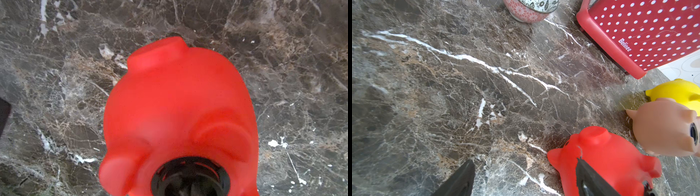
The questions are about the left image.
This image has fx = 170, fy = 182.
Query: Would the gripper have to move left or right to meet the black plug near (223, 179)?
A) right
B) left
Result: A
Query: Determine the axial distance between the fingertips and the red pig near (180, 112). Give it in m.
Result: 0.007 m
